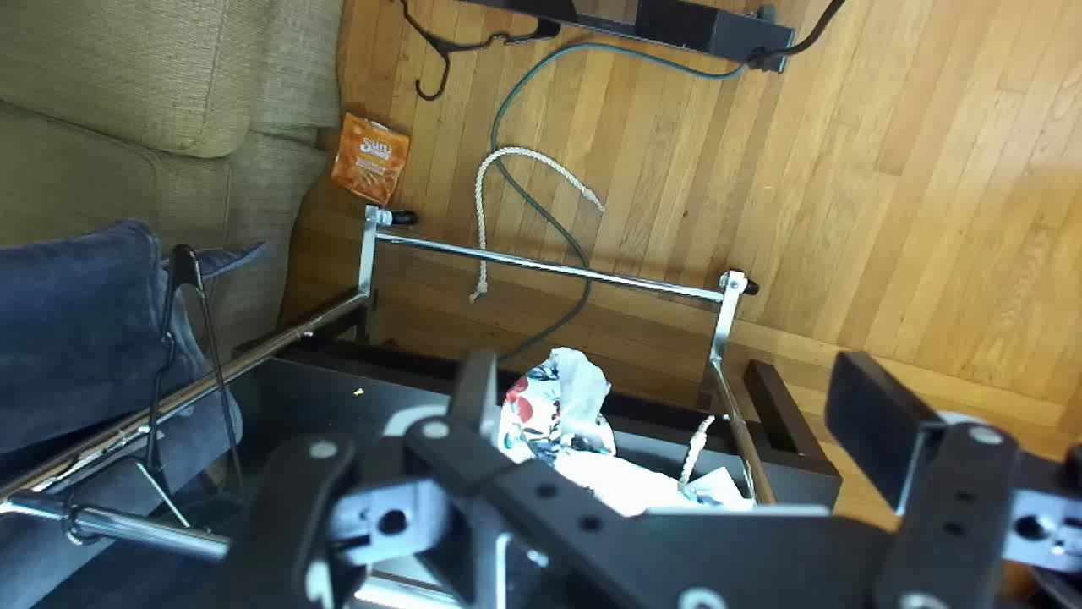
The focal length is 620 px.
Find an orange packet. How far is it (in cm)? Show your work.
Position in the image: (369, 159)
Opposite edges: (354, 194), (380, 124)
Size in the image = √((380 - 354)² + (194 - 124)²) = 75 px
Real size ≈ 15.4 cm
Depth = focal length · real size / size in the image = 620 · 15.4 / 75 = 127.3 cm
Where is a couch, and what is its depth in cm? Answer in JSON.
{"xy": [127, 75], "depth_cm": 83.9}
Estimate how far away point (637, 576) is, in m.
0.074
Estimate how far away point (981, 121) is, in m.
1.135
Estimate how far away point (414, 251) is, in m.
1.324
